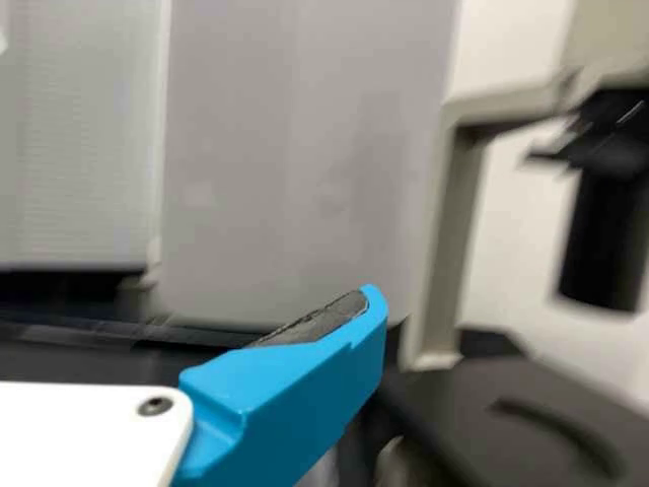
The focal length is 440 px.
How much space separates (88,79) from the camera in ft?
1.534

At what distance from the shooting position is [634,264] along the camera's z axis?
0.766 ft

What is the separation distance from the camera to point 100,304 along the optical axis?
49.3 centimetres

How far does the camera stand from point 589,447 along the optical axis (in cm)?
24.9

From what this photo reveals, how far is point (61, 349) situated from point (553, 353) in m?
0.721

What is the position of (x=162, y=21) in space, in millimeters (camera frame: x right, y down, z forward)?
(-175, -238, 482)

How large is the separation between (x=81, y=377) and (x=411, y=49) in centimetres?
45.5

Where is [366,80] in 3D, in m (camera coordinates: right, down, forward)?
(0.045, -0.178, 0.487)

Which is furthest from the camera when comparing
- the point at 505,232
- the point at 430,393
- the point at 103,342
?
the point at 505,232

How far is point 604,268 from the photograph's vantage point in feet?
0.779

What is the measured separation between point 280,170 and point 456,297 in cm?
21.4

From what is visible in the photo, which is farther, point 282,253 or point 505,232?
point 505,232

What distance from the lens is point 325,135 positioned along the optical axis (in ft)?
1.549

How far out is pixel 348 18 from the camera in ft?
1.562

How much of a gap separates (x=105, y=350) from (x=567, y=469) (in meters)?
0.345

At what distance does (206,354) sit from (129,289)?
0.690 ft

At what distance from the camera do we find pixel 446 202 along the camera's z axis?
36.6 cm

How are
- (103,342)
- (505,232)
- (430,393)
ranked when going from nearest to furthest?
(430,393), (103,342), (505,232)

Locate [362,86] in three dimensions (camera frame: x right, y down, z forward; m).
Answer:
(0.041, -0.171, 0.486)

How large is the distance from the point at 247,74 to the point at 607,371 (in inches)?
25.60

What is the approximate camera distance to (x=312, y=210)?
471 mm

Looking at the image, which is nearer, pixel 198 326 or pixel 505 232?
pixel 198 326

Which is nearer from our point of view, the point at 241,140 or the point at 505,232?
the point at 241,140
